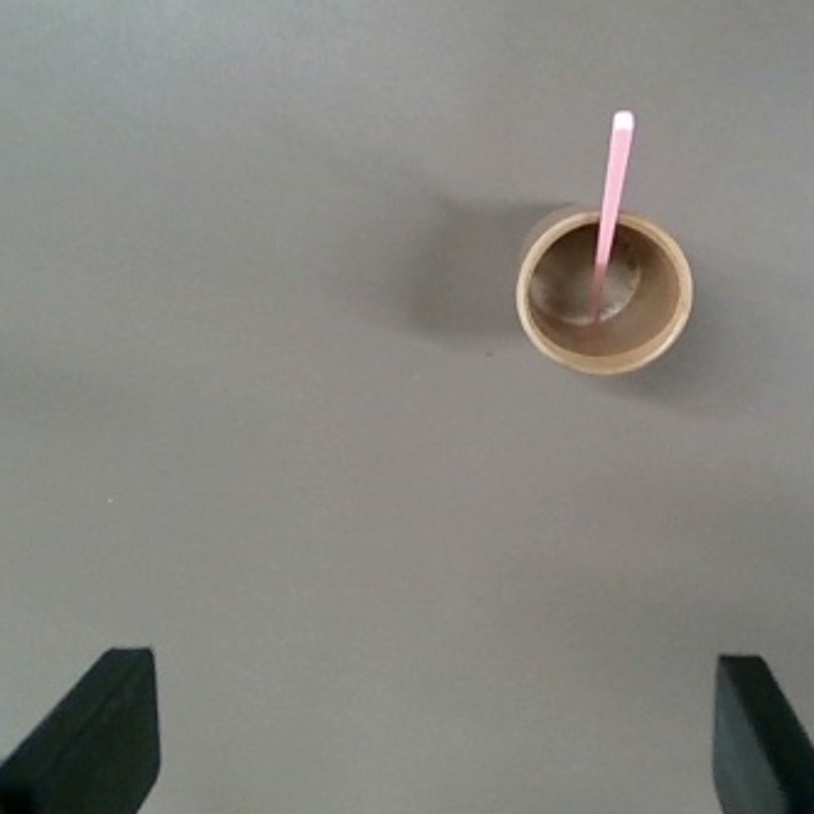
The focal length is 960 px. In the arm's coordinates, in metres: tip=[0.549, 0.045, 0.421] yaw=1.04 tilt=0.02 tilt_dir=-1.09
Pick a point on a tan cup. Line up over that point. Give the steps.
Tan cup: pixel (576, 340)
Going straight down, the gripper lands at: (489, 338)
Gap right in the image ≈ 0.048 m
Gap up in the image ≈ 0.009 m
Image right, in the arm's axes = (cos(yaw), sin(yaw)) = (cos(1.04), sin(1.04)) = (0.506, 0.862)
Image up, in the arm's axes = (-sin(yaw), cos(yaw)) = (-0.862, 0.506)
Move = gap right × image right + gap up × image up = 0.048 × (0.506, 0.862) + 0.009 × (-0.862, 0.506) = (0.017, 0.046) m
New position = tip + move = (0.549, 0.045) + (0.017, 0.046) = (0.566, 0.091) m
Distance to move = √(0.017² + 0.046²) = 0.049 m
Lined up before moving (within 0.02 m)? 0.049 ≥ 0.02, so no
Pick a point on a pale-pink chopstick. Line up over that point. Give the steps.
Pale-pink chopstick: pixel (618, 180)
Going straight down, the gripper lands at: (489, 338)
Gap right in the image ≈ 0.059 m
Gap up in the image ≈ 0.090 m
Image right, in the arm's axes = (cos(yaw), sin(yaw)) = (cos(1.04), sin(1.04)) = (0.506, 0.862)
Image up, in the arm's axes = (-sin(yaw), cos(yaw)) = (-0.862, 0.506)
Move = gap right × image right + gap up × image up = 0.059 × (0.506, 0.862) + 0.090 × (-0.862, 0.506) = (-0.048, 0.096) m
New position = tip + move = (0.549, 0.045) + (-0.048, 0.096) = (0.501, 0.141) m
Distance to move = √((-0.048)² + 0.096²) = 0.107 m
Lined up before moving (within 0.02 m)? 0.107 ≥ 0.02, so no
